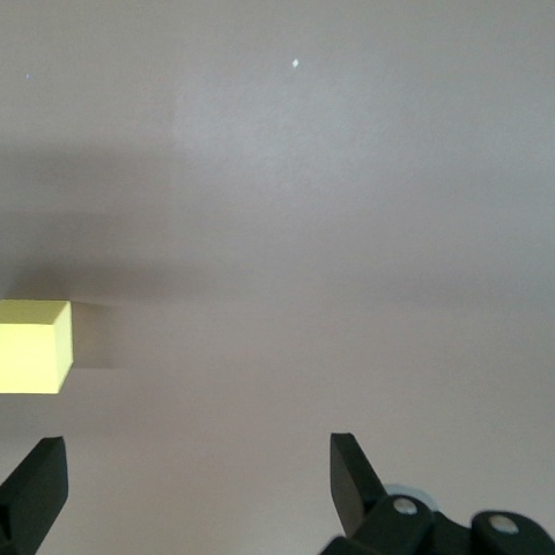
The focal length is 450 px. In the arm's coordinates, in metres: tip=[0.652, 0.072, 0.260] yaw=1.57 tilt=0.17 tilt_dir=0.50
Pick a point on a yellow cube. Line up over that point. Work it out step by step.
Yellow cube: at (23, 335)
Where the gripper would land: (189, 270)
Error right in the picture ≈ -0.134 m
Error up in the picture ≈ -0.035 m
Picture right, in the arm's axes = (cos(yaw), sin(yaw)) = (cos(1.57), sin(1.57)) = (0.001, 1.000)
Picture up, in the arm's axes = (-sin(yaw), cos(yaw)) = (-1.000, 0.001)
Move = error right × picture right + error up × picture up = -0.134 × (0.001, 1.000) + (-0.035) × (-1.000, 0.001) = (0.035, -0.134) m
Target = tip + move = (0.652, 0.072) + (0.035, -0.134) = (0.687, -0.062) m
Distance to move = √(0.035² + (-0.134)²) = 0.138 m
Lined up to begin with (within 0.02 m)? 0.138 ≥ 0.02, so no
